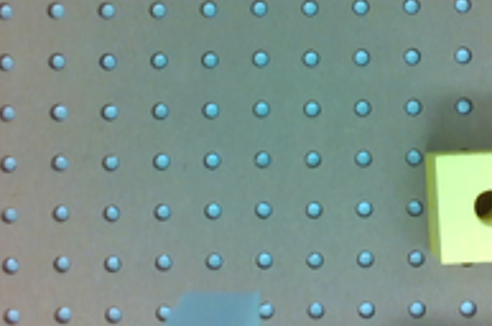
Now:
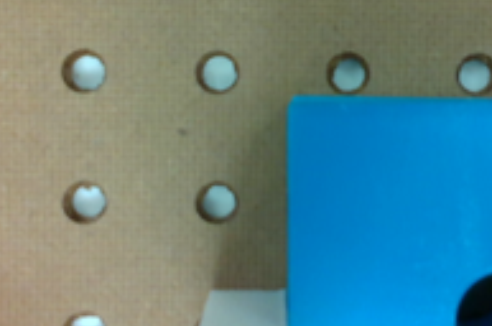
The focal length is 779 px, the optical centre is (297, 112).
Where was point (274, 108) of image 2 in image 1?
out of view
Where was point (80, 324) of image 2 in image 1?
out of view
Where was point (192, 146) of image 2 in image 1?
out of view
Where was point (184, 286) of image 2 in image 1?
out of view
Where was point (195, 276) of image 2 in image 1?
out of view
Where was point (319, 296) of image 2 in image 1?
out of view
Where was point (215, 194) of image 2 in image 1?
out of view
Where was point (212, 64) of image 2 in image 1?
out of view
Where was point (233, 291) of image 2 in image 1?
out of view
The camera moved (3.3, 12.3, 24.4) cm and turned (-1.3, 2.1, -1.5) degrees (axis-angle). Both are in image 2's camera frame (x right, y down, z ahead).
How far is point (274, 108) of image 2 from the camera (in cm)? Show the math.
Match in image 1: out of view, so can't triangulate
Depth ≈ 15.1 cm
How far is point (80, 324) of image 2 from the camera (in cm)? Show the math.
Match in image 1: out of view, so can't triangulate
Depth ≈ 15.2 cm
